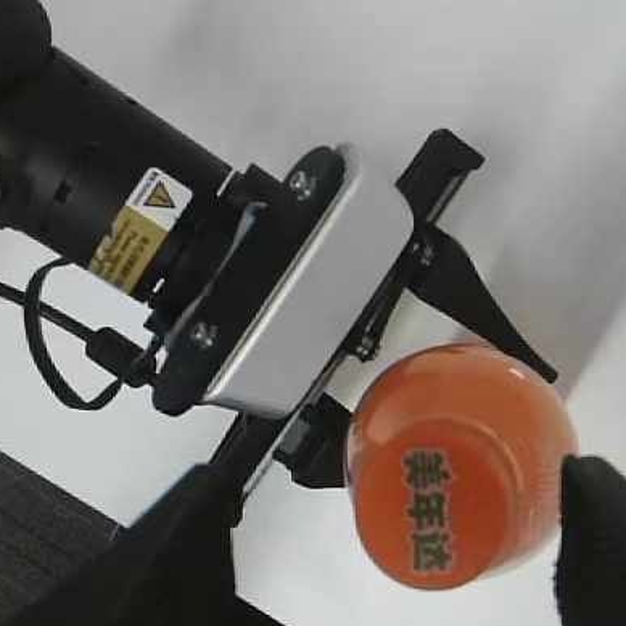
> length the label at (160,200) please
It measures roughly 40 mm.
